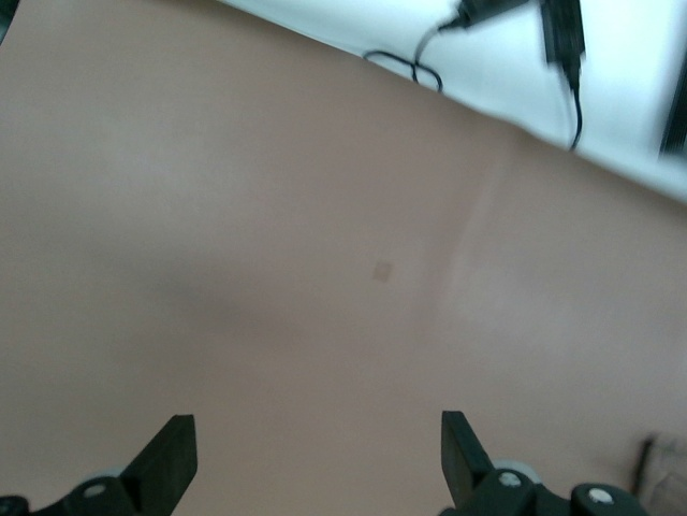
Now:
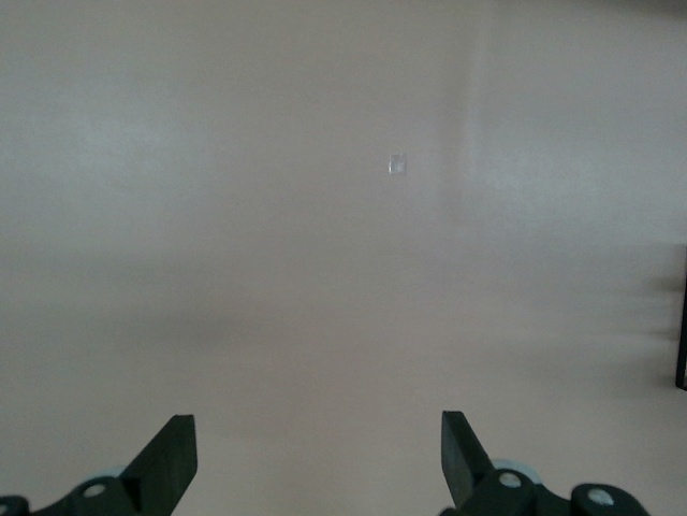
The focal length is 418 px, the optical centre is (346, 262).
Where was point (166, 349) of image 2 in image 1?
[110, 373]
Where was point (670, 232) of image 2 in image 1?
[626, 419]
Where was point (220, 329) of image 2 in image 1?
[167, 371]
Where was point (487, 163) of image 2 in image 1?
[464, 297]
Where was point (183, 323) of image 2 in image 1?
[135, 353]
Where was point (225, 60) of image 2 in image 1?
[257, 135]
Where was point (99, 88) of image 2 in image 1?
[141, 125]
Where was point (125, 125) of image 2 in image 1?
[151, 162]
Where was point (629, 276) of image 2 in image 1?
[575, 450]
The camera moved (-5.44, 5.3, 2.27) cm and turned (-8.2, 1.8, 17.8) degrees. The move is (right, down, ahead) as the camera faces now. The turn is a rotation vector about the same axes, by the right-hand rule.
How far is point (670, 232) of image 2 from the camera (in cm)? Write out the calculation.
Same point in image 1: (626, 419)
Lens distortion: small
Without the rotation = (626, 419) rotated by (8.2, -1.8, -17.8) degrees = (624, 267)
Disparity in x = 624 − 670 = -46 px
Pixels from centre = 624 − 346 = 278 px
Depth = (focal length × move right − pixels from centre × move ahead) ÷ disparity = (418 × (-5.44) − 278 × 2.27) ÷ (-46) = (-2273.92 − 631.06) ÷ (-46) = -2904.98 ÷ (-46) = 63.2 cm
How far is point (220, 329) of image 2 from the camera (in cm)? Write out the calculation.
Same point in image 1: (167, 371)
Lens distortion: small
Without the rotation = (167, 371) rotated by (8.2, -1.8, -17.8) degrees = (190, 361)
Disparity in y = 361 − 329 = 32 px
Pixels from centre = 361 − 262 = 99 px
Depth = (focal length × move down − pixels from centre × move ahead) ÷ disparity = (418 × 5.3 − 99 × 2.27) ÷ 32 = (2215.4 − 224.73) ÷ 32 = 1990.67 ÷ 32 = 62.2 cm
